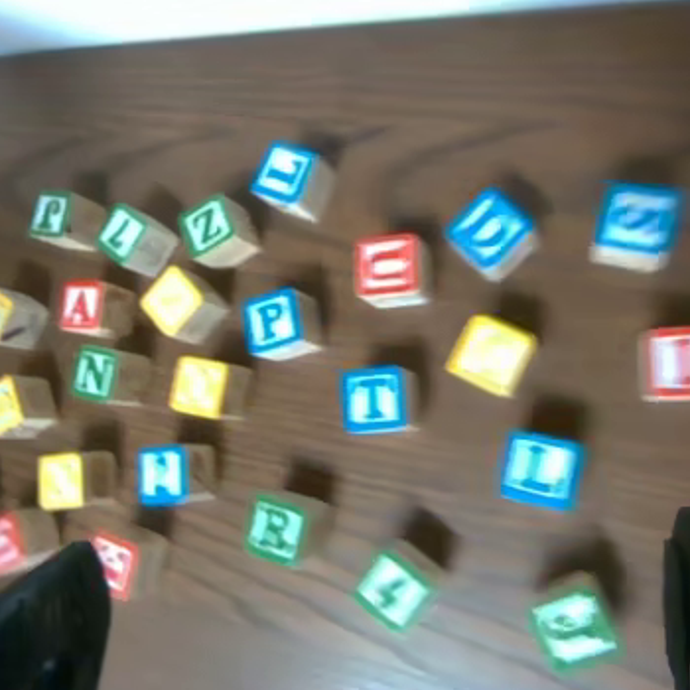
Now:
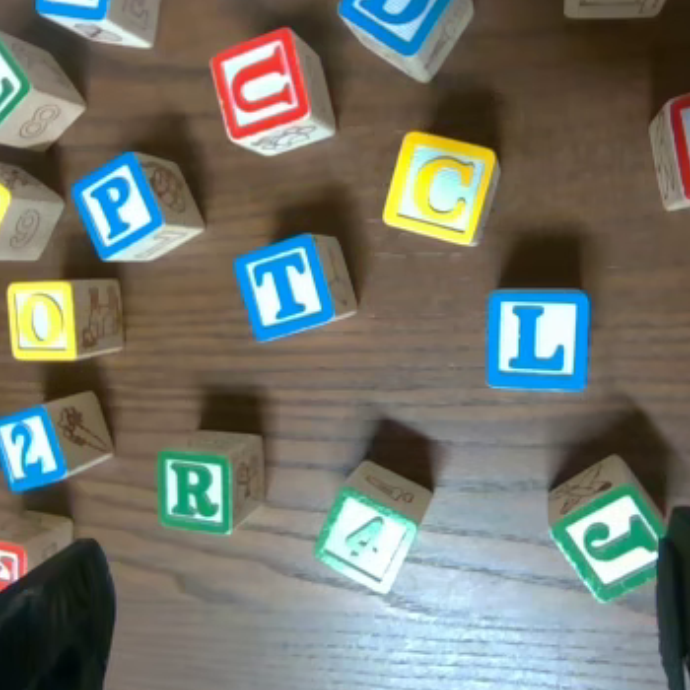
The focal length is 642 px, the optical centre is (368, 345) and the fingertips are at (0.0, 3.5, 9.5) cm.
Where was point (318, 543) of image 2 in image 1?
[355, 591]
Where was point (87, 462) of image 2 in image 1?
[198, 496]
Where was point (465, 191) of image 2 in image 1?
[509, 360]
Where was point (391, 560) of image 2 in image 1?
[411, 615]
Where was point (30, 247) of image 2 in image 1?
[196, 334]
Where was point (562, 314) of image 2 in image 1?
[561, 456]
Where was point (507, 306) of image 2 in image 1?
[524, 443]
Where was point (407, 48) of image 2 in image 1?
[486, 262]
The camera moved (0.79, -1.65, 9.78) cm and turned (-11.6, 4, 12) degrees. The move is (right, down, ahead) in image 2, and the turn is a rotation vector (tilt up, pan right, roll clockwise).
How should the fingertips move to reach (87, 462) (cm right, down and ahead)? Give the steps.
Same point in image 1: (198, 496)
Lens distortion: small
Corrected for the turn = (198, 496) rotated by (11.6, -4, -12) degrees = (177, 402)
Disparity in x = 177 - 87 = 90 px
Pixels from centre = 177 - 368 = -191 px
Depth = (focal length * move right - pixels from centre * move ahead) / disparity = (642 * 0.79 - (-191) * 9.78) / 90 = (507.18 - (-1867.98)) / 90 = 2375.16 / 90 = 26.4 cm
Right of the camera = (x - centre x) * depth / focal length = (87 - 368) * 26.4 / 642 = -11.6 cm
Down from the camera = (y - centre y) * depth / focal length = (462 - 345) * 26.4 / 642 = 4.8 cm
From the fingertips = (right, down, depth) - fingertips = (-11.6, 4.8, 26.4) - (0.0, 3.5, 9.5) = (-11.6, 1.3, 16.9) cm
Between the fingers? no
